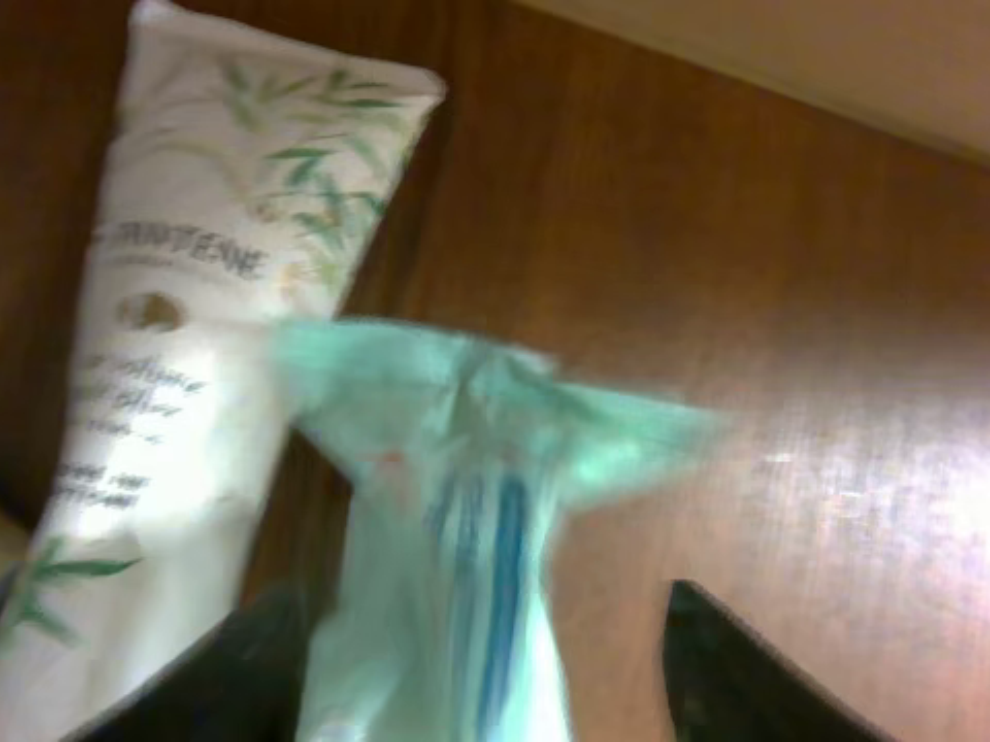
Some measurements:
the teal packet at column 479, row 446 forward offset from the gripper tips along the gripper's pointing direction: 68 mm
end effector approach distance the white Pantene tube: 90 mm
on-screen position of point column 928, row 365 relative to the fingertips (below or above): Above
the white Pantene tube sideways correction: Left 49 mm
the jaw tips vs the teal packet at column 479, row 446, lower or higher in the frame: Lower
